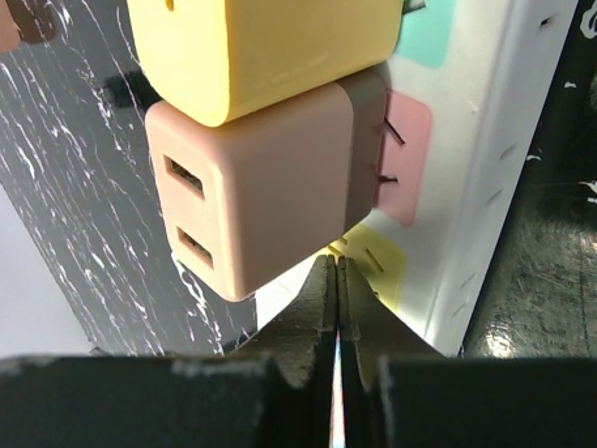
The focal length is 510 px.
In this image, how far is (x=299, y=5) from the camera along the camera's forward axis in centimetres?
7.9

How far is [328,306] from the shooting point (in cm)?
10.4

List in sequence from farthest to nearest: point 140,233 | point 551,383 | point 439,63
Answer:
point 140,233
point 439,63
point 551,383

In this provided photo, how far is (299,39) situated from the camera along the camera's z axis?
0.08 metres

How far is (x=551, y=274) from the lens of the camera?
0.445 feet

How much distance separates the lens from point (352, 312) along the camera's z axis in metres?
0.10

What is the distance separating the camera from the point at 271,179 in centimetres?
9.3

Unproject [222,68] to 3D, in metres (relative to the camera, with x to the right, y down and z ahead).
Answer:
(-0.011, -0.023, 0.076)

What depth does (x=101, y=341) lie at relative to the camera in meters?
0.76

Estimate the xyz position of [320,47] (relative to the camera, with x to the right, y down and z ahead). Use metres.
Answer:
(0.004, -0.030, 0.086)

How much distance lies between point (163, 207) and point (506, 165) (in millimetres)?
76

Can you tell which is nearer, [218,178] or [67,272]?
[218,178]

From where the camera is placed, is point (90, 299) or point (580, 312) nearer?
point (580, 312)

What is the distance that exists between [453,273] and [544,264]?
3.0 cm

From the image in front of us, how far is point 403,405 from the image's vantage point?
32 millimetres

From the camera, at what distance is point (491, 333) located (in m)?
0.16

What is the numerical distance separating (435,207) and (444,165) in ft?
0.04

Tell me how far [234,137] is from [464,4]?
4.7 centimetres

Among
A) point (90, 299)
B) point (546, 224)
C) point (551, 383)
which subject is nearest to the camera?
point (551, 383)

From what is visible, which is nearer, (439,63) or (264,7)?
(264,7)

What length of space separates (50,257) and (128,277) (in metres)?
0.34

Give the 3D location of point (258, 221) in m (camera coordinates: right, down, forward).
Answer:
(-0.007, -0.001, 0.096)

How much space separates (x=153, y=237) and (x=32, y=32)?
0.16 metres
